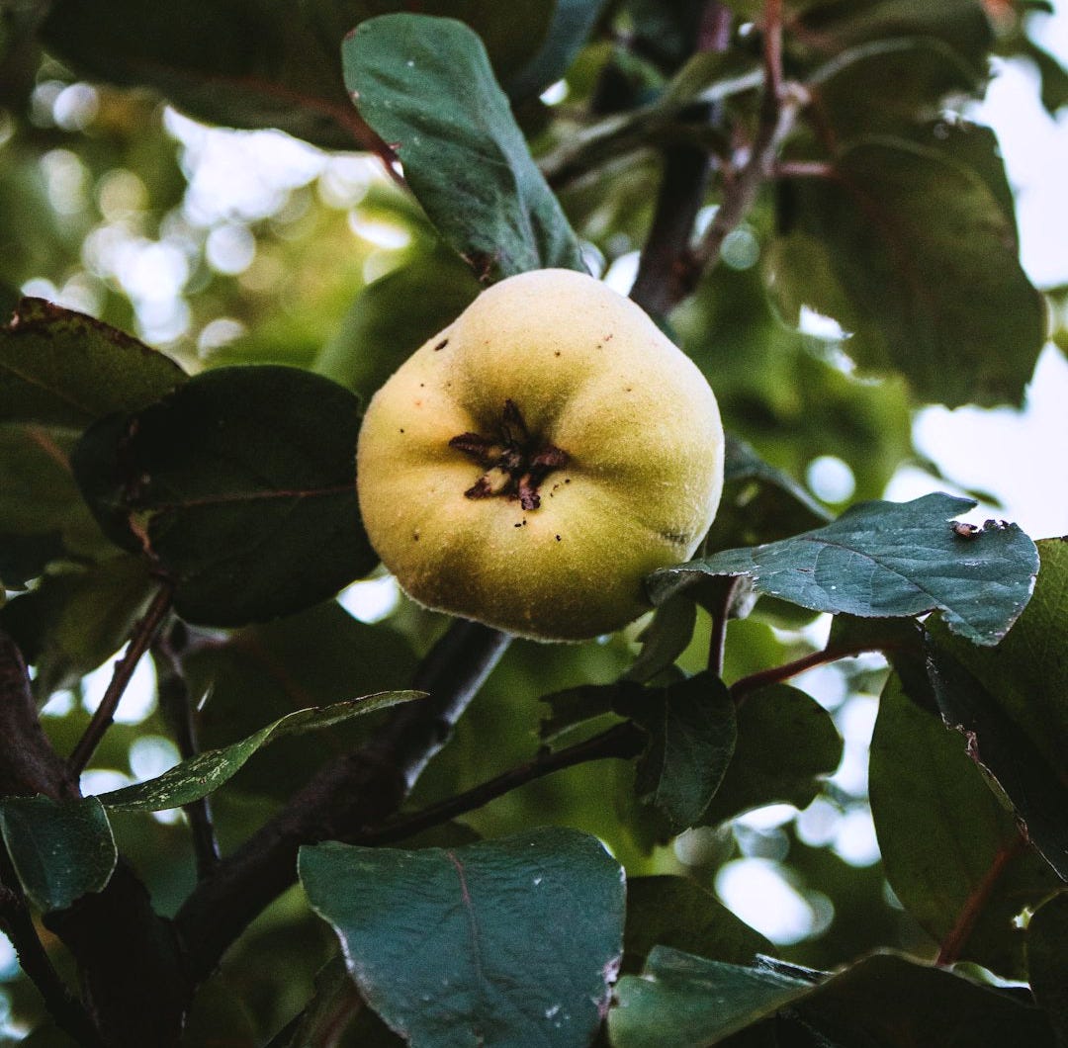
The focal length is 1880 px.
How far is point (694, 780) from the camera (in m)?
0.40
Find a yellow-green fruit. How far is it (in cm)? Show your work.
Position in the image: (539, 459)
Edges: (399, 580), (674, 346)
Span in the image = sqrt((674 - 399)^2 + (580 - 346)^2) = 361 px
Real span ≈ 7.5 cm
Depth = focal length * real span / span in the image = 1880 * 7.5 / 361 = 39.1 cm
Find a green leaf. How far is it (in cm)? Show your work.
Position in the image: (820, 1005)
Edges: (618, 999), (1044, 1018)
Span in the image = sqrt((1044 - 618)^2 + (1018 - 999)^2) = 426 px
Real span ≈ 8.0 cm
Depth = focal length * real span / span in the image = 1880 * 8.0 / 426 = 35.3 cm
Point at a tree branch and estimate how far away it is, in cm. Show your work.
Position in the image: (339, 796)
Edges: (186, 953), (506, 636)
Span in the image = sqrt((506 - 186)^2 + (953 - 636)^2) = 450 px
Real span ≈ 10.5 cm
Depth = focal length * real span / span in the image = 1880 * 10.5 / 450 = 43.9 cm
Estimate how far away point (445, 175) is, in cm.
42.8
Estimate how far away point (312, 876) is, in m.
0.35
